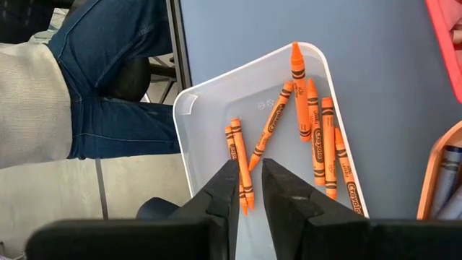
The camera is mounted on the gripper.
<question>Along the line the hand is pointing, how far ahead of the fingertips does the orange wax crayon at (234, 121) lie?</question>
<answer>0.130 m.</answer>
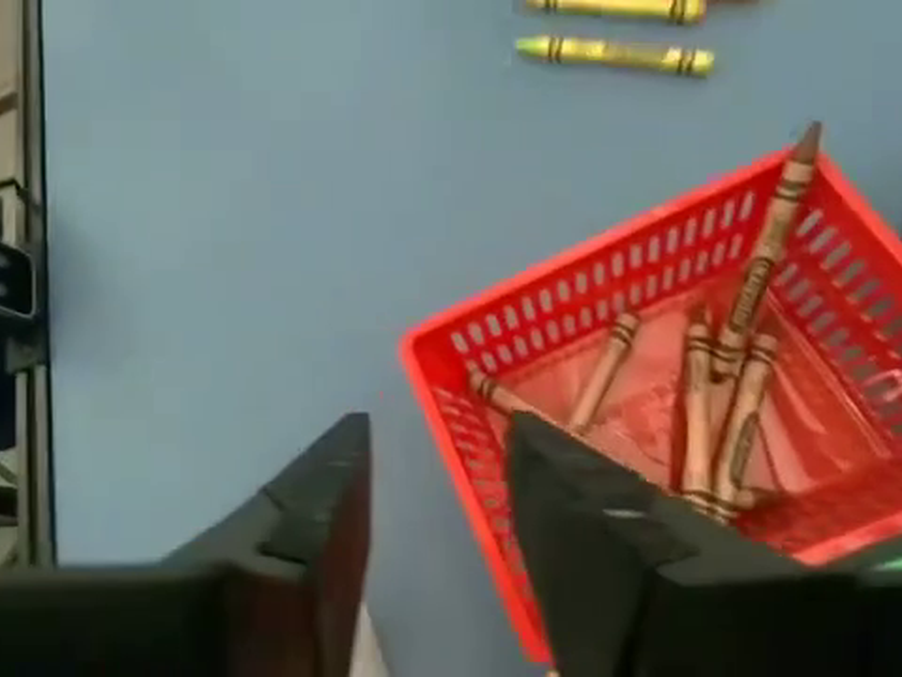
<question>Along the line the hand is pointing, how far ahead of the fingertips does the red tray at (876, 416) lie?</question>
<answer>0.092 m.</answer>
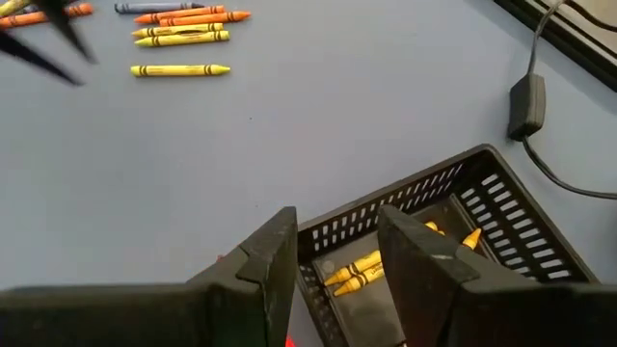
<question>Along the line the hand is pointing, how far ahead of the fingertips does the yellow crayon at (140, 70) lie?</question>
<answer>0.214 m.</answer>
